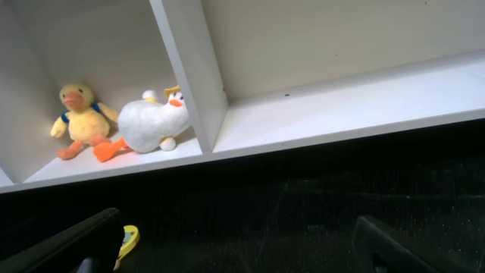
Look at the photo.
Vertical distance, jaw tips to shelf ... 8.3 cm
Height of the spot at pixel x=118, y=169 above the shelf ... 0.0 cm
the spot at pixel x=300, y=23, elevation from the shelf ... 10.8 cm
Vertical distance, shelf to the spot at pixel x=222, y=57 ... 8.2 cm
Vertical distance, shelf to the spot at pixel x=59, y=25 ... 20.0 cm
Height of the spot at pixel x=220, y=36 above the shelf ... 11.8 cm
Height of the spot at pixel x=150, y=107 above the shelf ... 6.3 cm
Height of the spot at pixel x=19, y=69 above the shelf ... 15.1 cm
